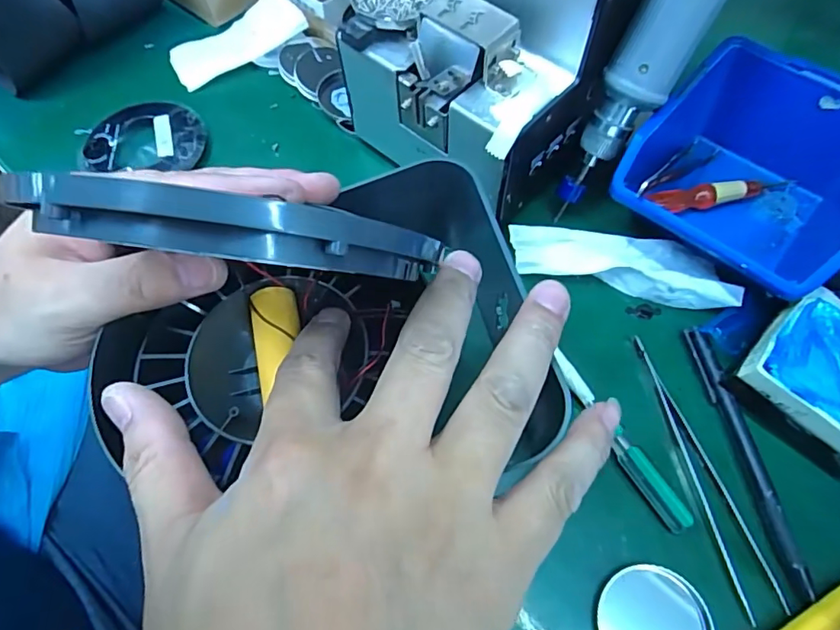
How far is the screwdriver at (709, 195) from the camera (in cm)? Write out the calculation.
Opposite edges: (657, 204), (791, 182)
Real size across the line of sight ~ 8.2 cm
Size in the image = sqrt((791 - 657)**2 + (204 - 182)**2) = 136 px
Focal length ~ 510 px
Distance = focal length * real size / size in the image = 510 * 8.2 / 136 = 30.8 cm
